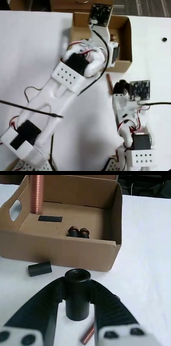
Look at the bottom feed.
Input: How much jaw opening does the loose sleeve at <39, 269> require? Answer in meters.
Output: ~0.018 meters
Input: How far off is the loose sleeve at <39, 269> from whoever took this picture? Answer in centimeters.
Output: ~24.3 centimeters
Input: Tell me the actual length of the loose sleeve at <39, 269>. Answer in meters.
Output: ~0.033 meters
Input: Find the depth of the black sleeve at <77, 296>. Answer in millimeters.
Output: ~123 millimeters
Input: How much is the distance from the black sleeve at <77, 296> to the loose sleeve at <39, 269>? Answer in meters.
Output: ~0.135 meters
